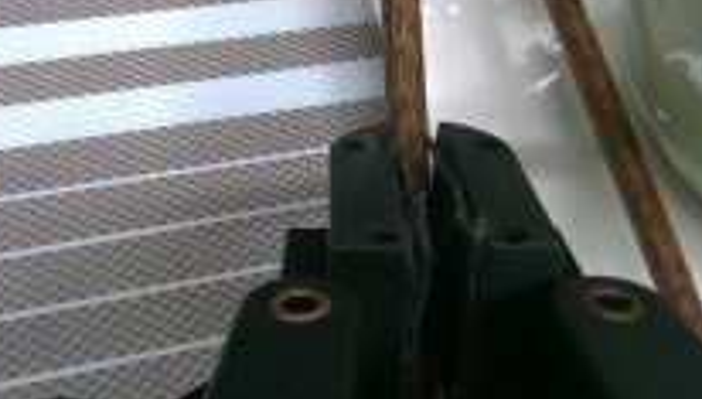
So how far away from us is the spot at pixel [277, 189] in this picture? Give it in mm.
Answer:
159 mm
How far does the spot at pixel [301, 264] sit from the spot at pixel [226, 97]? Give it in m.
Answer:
0.091 m
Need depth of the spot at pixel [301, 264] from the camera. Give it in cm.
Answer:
8.7 cm
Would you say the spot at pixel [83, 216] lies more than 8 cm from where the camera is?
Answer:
yes
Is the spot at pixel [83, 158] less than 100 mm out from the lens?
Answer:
no
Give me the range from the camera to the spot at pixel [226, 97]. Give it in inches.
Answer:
6.7 in
